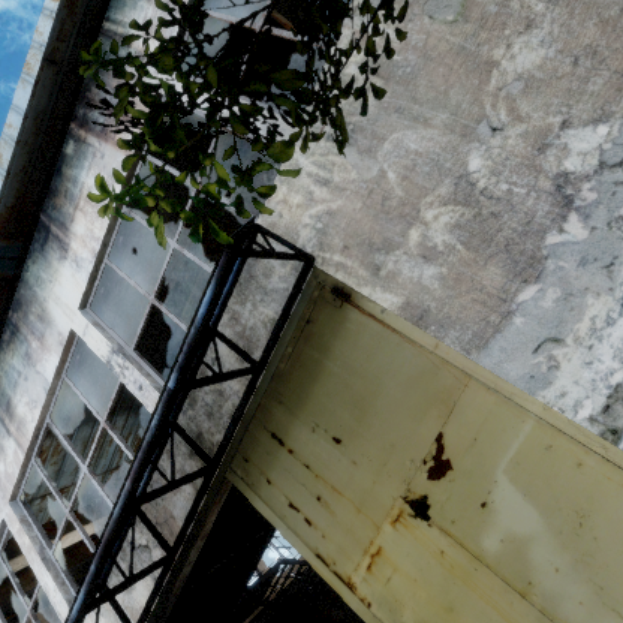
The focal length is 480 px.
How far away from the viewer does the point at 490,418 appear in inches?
181

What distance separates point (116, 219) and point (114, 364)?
7.44 feet

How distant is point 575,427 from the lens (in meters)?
4.28

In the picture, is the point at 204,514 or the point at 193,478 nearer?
the point at 193,478

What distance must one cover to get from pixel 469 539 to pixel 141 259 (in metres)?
8.88

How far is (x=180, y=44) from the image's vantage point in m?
2.77

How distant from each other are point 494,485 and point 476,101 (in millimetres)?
3468

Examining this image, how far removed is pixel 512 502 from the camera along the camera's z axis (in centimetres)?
456

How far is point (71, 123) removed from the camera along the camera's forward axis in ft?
24.9

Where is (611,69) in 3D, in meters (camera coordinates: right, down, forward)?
(2.43, -1.99, 3.95)

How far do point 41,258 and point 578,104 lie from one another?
8239 millimetres

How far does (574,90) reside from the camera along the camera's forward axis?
4.08 metres

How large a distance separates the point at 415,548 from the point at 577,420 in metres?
1.94

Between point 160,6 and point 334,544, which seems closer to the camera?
point 160,6

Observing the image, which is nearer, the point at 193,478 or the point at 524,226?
the point at 524,226

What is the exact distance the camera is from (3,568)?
10059mm

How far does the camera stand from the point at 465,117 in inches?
178

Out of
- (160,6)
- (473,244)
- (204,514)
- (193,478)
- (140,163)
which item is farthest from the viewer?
(140,163)

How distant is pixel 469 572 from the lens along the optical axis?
4.79m

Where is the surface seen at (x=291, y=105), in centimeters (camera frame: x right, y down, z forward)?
(-12, -124, 274)

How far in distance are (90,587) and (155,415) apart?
2.16 metres

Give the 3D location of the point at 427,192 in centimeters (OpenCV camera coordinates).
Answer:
(112, -119, 473)

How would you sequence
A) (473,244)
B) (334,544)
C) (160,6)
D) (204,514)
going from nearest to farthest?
(160,6)
(473,244)
(334,544)
(204,514)
